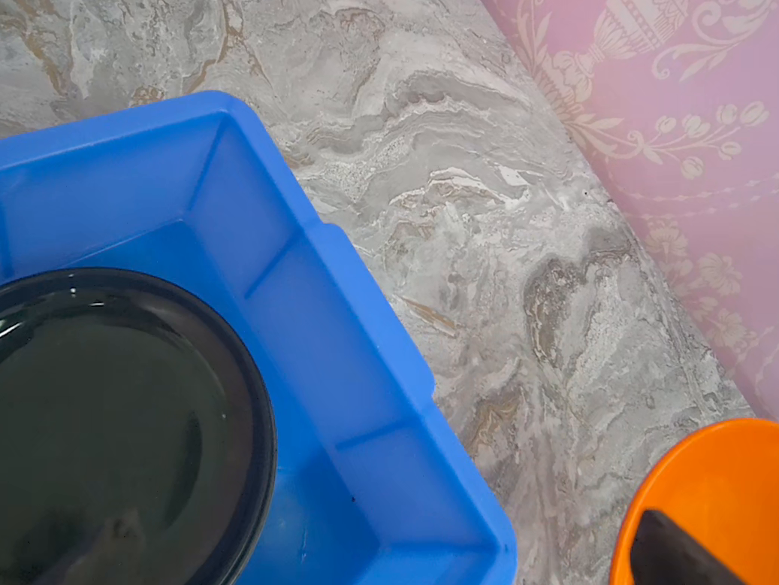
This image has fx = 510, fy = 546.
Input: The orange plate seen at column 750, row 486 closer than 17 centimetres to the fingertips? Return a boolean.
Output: False
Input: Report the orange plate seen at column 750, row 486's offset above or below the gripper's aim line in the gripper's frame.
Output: Down 12.3 centimetres
